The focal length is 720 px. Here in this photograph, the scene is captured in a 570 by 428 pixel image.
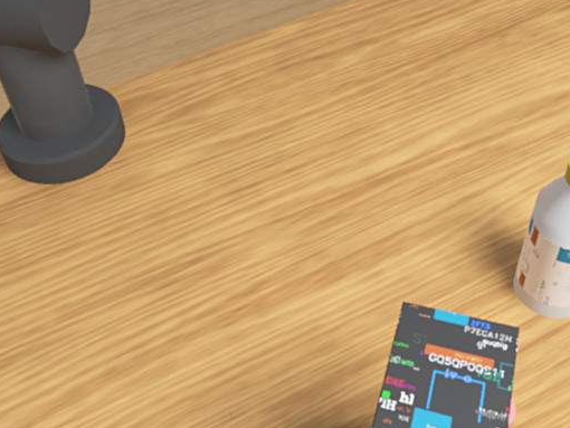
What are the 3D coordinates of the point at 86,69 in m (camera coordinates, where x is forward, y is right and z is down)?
(2.262, -0.637, -0.463)

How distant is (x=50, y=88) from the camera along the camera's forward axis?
64.6cm

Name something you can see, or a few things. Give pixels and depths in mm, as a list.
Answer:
- bottle [569,237]: 498 mm

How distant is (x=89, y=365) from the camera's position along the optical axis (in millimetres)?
557

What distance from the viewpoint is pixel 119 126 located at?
712mm

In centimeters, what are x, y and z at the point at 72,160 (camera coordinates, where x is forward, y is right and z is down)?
(67.6, -20.4, -5.1)

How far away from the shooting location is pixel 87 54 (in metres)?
2.32

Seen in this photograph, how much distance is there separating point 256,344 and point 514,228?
9.71 inches

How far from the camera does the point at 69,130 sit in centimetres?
68.5

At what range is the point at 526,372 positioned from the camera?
53.5 cm

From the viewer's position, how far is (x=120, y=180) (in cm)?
69.6

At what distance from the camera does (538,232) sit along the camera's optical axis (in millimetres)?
520
